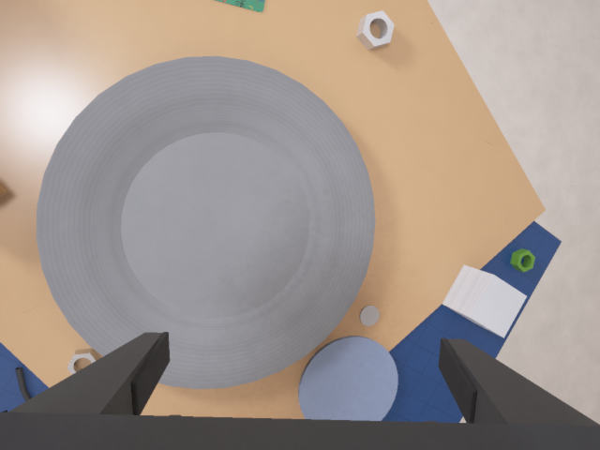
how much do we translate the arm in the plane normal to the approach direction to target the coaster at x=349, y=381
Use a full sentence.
The sideways and vertical offset from the gripper's axis to the coaster at x=349, y=381 is 3.9 cm to the right and 18.3 cm down.
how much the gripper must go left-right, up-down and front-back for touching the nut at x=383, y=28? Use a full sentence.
In gripper coordinates, the offset from the fingertips to the nut at x=383, y=28 is 6.4 cm to the right, 12.4 cm up and 32.0 cm forward.
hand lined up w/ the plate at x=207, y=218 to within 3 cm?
No
